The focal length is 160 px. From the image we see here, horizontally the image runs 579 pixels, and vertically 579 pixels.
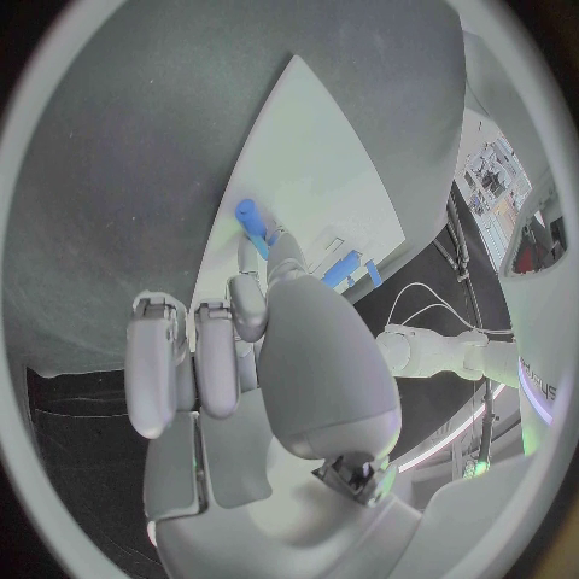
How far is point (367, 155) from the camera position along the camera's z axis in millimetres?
104

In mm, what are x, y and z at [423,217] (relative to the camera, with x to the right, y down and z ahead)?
(303, -124, 262)

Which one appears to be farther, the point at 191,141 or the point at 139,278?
the point at 139,278

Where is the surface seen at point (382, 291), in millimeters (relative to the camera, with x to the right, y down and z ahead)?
(475, 9, 698)

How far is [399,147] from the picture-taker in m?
0.107

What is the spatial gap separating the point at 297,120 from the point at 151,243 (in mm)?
114

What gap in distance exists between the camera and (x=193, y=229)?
0.104 meters

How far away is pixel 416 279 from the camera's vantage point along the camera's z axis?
59.5 cm

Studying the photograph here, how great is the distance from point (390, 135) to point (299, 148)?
0.086 m

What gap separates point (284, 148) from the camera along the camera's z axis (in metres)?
0.082

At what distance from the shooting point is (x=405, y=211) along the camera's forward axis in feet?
0.679

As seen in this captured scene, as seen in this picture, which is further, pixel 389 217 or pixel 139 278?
pixel 389 217

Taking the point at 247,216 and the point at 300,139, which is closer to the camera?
the point at 300,139

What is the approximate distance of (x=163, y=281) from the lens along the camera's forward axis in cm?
12.7

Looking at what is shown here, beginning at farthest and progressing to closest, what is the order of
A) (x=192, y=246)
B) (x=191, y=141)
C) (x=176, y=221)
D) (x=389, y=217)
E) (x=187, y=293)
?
(x=389, y=217) → (x=187, y=293) → (x=192, y=246) → (x=176, y=221) → (x=191, y=141)

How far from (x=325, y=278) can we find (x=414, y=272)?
0.663 meters

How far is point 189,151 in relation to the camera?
0.210 ft

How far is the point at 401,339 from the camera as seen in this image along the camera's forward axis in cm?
34.3

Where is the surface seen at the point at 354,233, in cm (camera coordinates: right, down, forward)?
(8.9, -5.7, 19.2)

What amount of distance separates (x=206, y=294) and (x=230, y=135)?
0.440ft

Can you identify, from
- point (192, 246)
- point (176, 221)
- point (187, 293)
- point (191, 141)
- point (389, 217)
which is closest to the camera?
point (191, 141)

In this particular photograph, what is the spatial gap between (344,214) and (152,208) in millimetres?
164

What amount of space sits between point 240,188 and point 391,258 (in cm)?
43.6
